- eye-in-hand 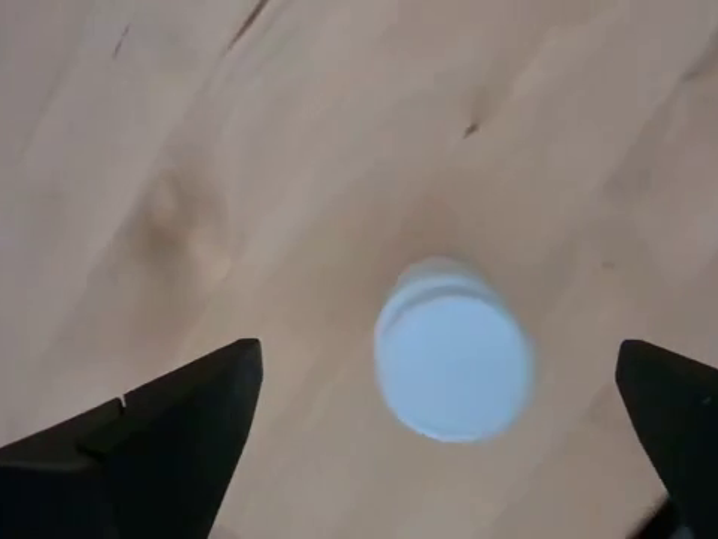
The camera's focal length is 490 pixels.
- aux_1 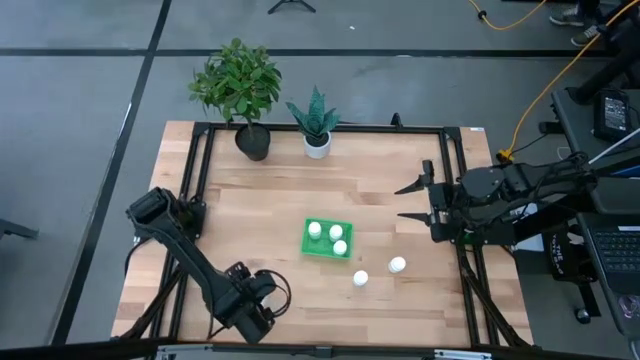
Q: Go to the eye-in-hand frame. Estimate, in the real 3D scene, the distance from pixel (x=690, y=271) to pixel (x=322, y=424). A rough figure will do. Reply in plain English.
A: The direct distance between pixel (x=690, y=271) and pixel (x=322, y=424) works out to 138 mm.
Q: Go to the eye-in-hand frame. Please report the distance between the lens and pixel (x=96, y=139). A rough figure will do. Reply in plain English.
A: Pixel (x=96, y=139) has a depth from the camera of 173 mm.
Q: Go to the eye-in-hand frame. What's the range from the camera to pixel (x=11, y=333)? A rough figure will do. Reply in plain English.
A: Pixel (x=11, y=333) lies at roughly 183 mm from the camera.
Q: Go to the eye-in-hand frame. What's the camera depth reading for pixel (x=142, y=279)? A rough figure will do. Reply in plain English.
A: Relative to the camera, pixel (x=142, y=279) sits at a depth of 176 mm.
